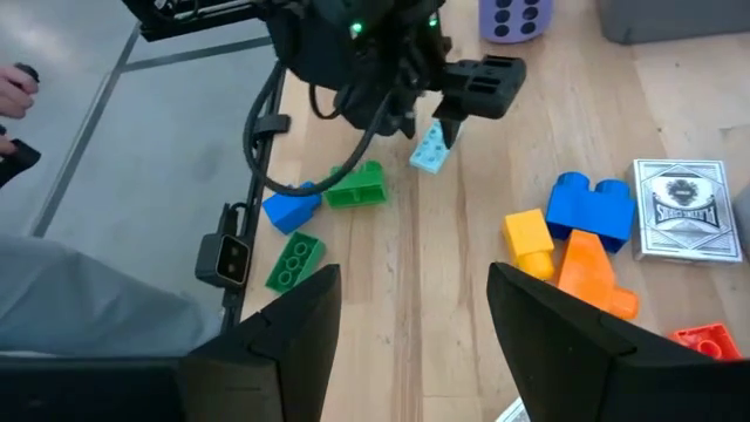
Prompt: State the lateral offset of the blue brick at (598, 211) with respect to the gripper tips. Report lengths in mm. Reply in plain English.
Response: Best guess: 173 millimetres to the right.

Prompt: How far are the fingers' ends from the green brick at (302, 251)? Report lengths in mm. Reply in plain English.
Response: I estimate 290 millimetres.

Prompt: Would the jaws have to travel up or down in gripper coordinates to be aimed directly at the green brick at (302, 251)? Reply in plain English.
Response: Shift down.

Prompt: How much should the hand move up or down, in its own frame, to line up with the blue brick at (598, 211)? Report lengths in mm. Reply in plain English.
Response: You'd move 53 millimetres down.

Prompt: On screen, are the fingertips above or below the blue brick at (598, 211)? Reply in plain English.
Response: In the frame, the fingertips are below the blue brick at (598, 211).

